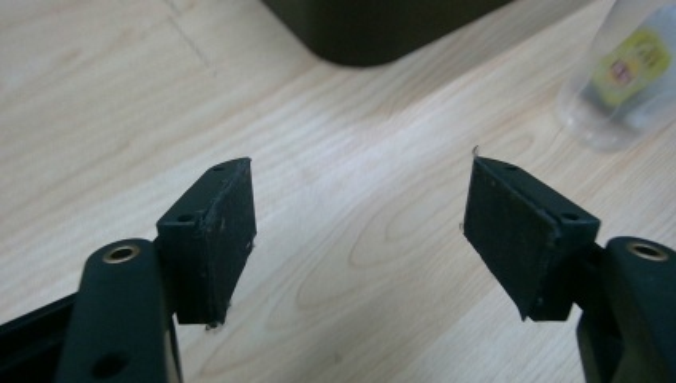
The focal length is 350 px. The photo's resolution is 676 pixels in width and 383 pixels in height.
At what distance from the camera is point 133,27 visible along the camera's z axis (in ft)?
0.778

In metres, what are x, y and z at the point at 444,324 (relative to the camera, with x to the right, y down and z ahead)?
(0.045, 0.057, 0.147)

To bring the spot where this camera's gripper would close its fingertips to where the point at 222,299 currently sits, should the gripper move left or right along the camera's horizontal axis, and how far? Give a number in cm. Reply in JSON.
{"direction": "left", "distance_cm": 3.2}

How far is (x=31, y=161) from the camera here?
0.610 ft

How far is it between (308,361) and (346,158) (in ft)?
0.327

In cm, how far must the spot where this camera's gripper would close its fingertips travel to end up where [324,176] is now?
7.4

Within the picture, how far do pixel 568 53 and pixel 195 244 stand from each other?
258 millimetres

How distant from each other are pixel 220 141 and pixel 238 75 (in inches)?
1.96

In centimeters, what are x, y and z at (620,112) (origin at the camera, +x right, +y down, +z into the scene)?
(13.9, -3.9, 16.9)

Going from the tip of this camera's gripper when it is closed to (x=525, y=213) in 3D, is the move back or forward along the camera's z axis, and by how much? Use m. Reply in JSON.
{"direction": "back", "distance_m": 0.027}

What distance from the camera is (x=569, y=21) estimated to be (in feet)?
0.789

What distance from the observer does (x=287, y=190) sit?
0.581 feet

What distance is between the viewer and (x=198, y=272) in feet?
0.241

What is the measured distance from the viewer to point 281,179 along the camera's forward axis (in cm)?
18.1

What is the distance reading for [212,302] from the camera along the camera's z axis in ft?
0.250

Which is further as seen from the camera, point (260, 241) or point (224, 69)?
point (224, 69)

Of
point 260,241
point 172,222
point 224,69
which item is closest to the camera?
point 172,222

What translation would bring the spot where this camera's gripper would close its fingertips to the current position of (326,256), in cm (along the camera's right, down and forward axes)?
(-1.0, 3.5, 5.4)

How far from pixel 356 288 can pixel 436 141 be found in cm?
9.2

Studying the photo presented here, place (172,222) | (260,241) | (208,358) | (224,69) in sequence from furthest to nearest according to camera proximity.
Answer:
(224,69), (260,241), (208,358), (172,222)

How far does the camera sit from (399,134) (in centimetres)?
19.3

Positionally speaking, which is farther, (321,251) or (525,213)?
(321,251)

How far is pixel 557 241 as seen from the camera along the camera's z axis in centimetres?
7.2

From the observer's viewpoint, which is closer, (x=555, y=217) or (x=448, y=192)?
(x=555, y=217)

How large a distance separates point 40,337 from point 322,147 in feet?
0.475

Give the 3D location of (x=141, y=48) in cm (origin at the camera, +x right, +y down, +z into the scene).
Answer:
(-13.0, -9.5, 22.7)

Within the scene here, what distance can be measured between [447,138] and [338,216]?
7.7 centimetres
